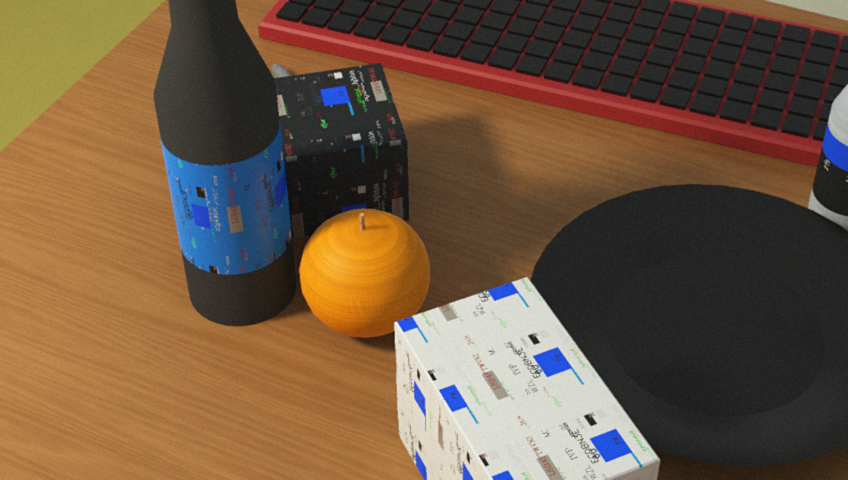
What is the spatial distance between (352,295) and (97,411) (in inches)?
5.69

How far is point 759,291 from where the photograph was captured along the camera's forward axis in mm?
772

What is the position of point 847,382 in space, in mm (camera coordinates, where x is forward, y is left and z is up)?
(716, -216, -73)

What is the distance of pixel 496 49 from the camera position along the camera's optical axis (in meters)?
0.915

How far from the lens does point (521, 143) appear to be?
2.862ft

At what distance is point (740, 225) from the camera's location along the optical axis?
2.618ft

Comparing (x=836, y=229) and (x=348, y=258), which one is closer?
(x=348, y=258)

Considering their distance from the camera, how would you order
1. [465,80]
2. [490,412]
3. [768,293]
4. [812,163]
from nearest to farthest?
1. [490,412]
2. [768,293]
3. [812,163]
4. [465,80]

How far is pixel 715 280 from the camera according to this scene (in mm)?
778

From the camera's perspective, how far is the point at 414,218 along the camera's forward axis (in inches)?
32.42

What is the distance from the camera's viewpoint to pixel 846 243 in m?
0.777

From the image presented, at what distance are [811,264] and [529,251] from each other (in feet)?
0.514

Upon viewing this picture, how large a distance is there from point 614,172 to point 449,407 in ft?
0.938

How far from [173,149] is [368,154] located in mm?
132

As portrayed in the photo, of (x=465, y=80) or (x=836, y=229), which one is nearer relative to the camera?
(x=836, y=229)

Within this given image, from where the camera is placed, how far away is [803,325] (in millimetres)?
753

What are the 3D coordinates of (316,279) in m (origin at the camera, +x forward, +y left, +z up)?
(0.722, 0.055, -0.020)

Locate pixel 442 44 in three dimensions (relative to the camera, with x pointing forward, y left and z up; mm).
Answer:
(920, -12, 128)

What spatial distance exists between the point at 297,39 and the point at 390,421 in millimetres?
329

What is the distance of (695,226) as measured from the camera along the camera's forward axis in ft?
2.624

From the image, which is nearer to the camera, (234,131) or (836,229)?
(234,131)

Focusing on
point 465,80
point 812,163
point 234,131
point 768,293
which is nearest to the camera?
point 234,131

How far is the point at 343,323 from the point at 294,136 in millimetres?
120
